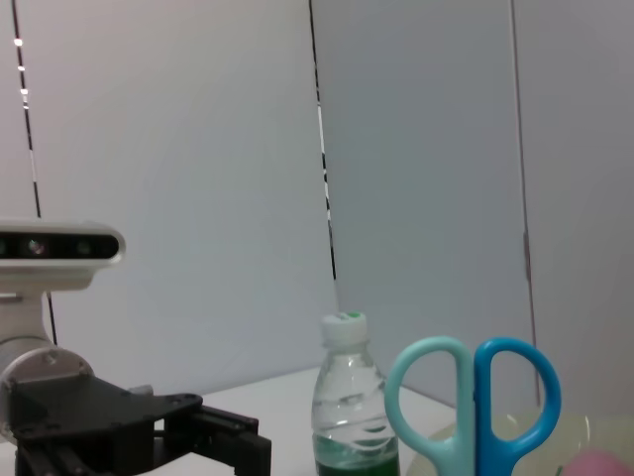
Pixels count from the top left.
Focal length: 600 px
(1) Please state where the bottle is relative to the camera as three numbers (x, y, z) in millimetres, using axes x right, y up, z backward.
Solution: 20, -133, -393
